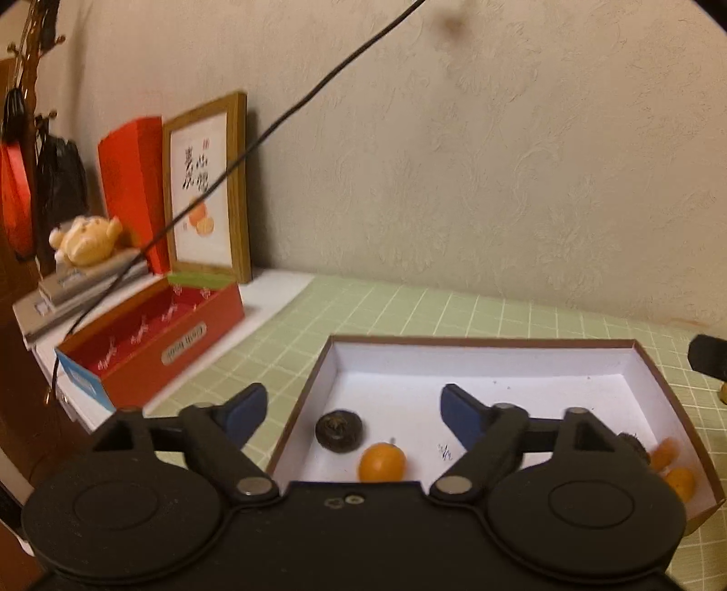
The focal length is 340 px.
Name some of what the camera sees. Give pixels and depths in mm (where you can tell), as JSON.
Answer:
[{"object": "plush toy", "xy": [86, 239], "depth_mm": 567}, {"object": "red open box", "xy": [150, 336]}, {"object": "dark round fruit", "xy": [340, 430], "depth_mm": 249}, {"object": "black cable", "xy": [272, 127]}]

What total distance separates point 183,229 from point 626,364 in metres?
0.763

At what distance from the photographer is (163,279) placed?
1.627ft

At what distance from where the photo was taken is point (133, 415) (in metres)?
0.083

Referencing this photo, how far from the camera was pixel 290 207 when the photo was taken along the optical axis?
1.860 ft

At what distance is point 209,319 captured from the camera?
39.8 cm

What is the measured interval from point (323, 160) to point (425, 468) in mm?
457

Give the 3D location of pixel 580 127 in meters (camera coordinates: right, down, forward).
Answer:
(0.286, -0.231, 0.319)

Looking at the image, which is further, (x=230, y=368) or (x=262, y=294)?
(x=262, y=294)

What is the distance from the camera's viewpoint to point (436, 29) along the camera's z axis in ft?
1.092

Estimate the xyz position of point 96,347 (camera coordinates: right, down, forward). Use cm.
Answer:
(-37.4, 5.6, 37.8)

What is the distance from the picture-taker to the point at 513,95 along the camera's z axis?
1.113 feet

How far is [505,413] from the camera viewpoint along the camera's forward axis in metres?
0.094

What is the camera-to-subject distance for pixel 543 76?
308 mm

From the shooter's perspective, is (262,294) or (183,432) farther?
(262,294)

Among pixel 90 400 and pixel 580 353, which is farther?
pixel 90 400

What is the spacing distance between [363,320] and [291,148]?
12.41 inches

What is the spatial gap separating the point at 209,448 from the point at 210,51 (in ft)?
2.357
